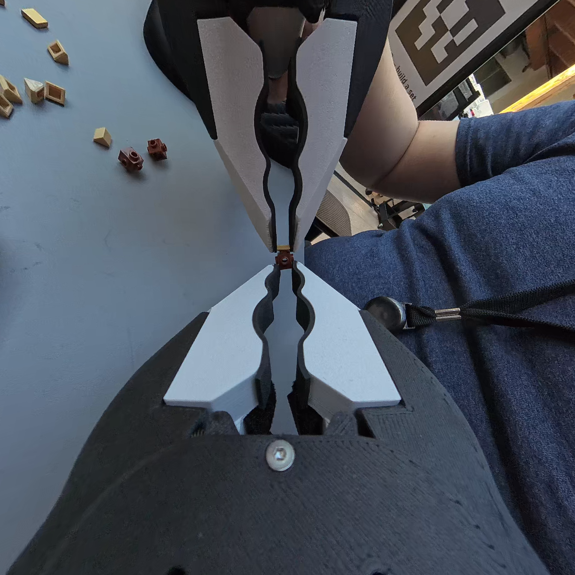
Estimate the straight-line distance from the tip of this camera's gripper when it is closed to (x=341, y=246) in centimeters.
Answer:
13.5

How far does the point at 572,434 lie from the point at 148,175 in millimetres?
291

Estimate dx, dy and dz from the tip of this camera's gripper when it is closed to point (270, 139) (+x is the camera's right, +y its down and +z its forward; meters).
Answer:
(-0.017, -0.138, 0.096)

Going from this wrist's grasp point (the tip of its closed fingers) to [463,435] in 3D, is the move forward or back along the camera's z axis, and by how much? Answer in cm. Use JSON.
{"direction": "back", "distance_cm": 9.6}

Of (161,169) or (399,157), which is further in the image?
(399,157)

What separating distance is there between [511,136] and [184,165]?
323 mm

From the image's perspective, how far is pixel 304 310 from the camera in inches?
4.02

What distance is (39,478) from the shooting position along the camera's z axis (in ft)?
0.302

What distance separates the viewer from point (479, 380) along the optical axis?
0.159 m

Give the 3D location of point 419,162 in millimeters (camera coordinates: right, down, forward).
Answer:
(168, -160, 307)

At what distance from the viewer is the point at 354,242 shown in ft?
0.896

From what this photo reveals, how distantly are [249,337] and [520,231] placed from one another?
217 mm

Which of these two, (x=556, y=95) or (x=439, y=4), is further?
(x=556, y=95)

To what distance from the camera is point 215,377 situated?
71 millimetres

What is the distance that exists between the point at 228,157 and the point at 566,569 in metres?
0.264

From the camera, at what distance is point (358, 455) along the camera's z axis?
0.050 m

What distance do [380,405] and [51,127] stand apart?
204 millimetres

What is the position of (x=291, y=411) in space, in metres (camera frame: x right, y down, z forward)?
(0.003, 0.093, 0.179)

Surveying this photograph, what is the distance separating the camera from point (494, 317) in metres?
0.154

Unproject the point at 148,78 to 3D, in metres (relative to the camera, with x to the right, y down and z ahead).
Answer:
(-0.107, -0.161, 0.186)

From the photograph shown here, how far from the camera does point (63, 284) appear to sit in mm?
115

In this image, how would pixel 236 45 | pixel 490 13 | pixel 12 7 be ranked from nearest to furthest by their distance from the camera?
pixel 236 45 < pixel 12 7 < pixel 490 13

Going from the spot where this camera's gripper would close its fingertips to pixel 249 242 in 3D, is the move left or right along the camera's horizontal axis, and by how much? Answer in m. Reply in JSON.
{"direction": "left", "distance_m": 0.031}

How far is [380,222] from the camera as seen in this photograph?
2359 millimetres

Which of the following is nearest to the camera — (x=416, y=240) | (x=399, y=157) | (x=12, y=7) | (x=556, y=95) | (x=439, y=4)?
(x=12, y=7)

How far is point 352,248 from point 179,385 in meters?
0.228

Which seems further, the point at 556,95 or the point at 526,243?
the point at 556,95
